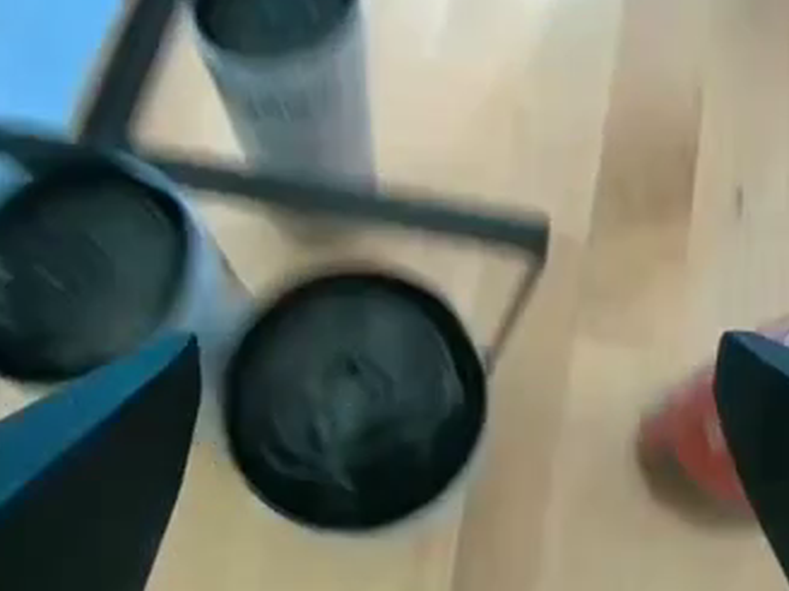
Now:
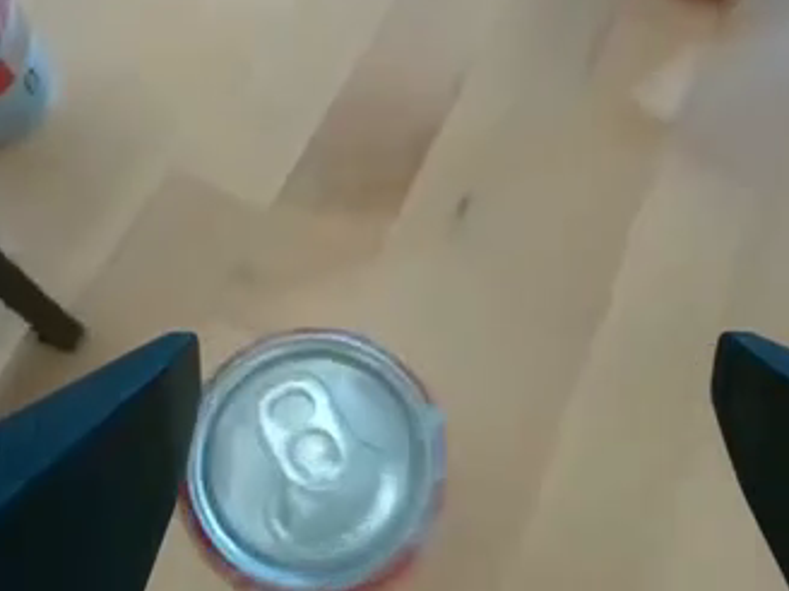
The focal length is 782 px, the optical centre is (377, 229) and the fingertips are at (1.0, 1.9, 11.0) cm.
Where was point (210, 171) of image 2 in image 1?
[528, 212]
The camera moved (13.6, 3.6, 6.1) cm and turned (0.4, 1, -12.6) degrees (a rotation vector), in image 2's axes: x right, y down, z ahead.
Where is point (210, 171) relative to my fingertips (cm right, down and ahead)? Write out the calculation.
In image 1: (528, 212)
Lens distortion: small
Corrected for the turn = (528, 212) rotated by (-0.4, -1, 12.6) degrees = (513, 249)
Parallax in x = 513 − 210 = 303 px
Pixels from centre = 513 − 377 = 136 px
Depth = (focal length × move right − pixels from centre × move ahead) ÷ parallax = (782 × 13.6 − 136 × 6.1) ÷ 303 = (10635.2 − 829.6) ÷ 303 = 9805.6 ÷ 303 = 32.4 cm
Right of the camera = (x − centre x) × depth ÷ focal length = (210 − 377) × 32.4 ÷ 782 = -6.9 cm
Down from the camera = (y − centre y) × depth ÷ focal length = (171 − 229) × 32.4 ÷ 782 = -2.4 cm
From the fingertips = (right, down, depth) − fingertips = (-6.9, -2.4, 32.4) − (1.0, 1.9, 11.0) = (-7.9, -4.3, 21.4) cm
Would closing now pinch that exact spot? no
